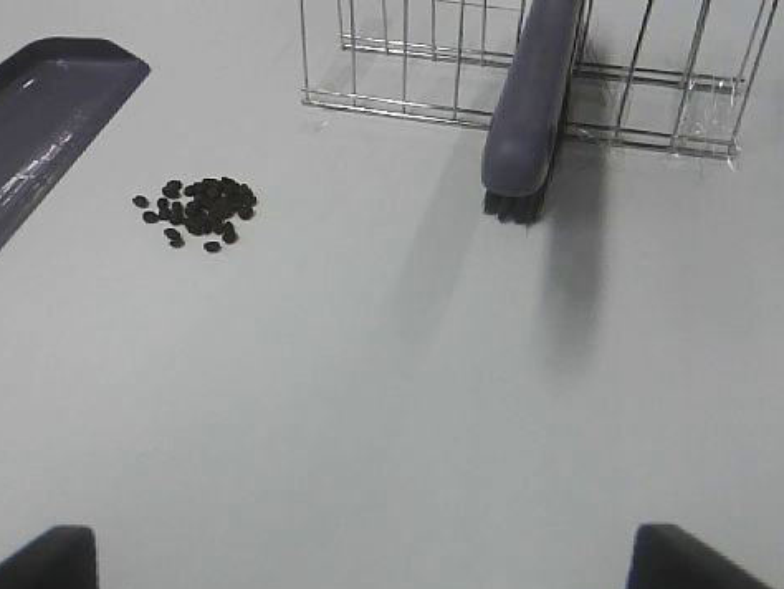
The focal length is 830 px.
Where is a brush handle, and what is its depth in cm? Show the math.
Location: (523, 131)
Endpoints: (503, 88), (562, 103)
Size in the image = √((562 - 503)² + (103 - 88)²) = 61 px
True size ≈ 2.7 cm
Distance from the camera = focal length × true size / size in the image = 830 × 2.7 / 61 = 36.7 cm
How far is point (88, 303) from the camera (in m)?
0.480
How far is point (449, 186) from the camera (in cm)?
53.7
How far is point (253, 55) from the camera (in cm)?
64.6
